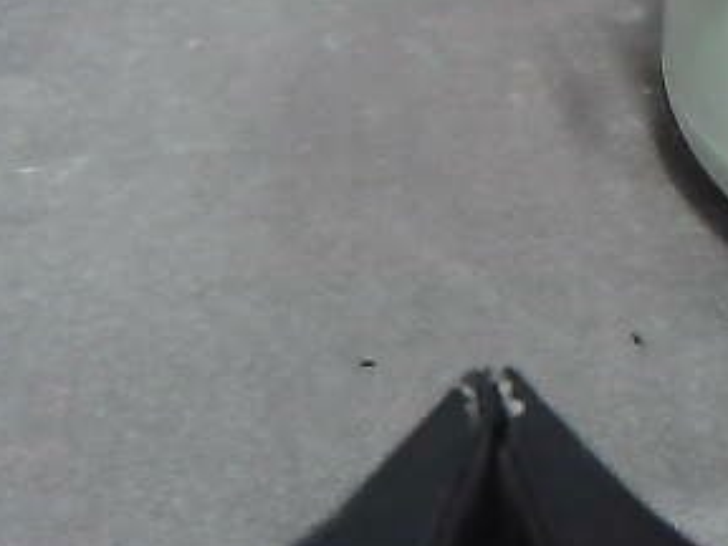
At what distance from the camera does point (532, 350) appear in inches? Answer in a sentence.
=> The depth is 12.2 inches.
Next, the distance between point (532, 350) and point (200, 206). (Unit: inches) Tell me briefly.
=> 5.1 inches
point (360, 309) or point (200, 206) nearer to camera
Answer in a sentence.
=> Point (360, 309) is the nearer one.
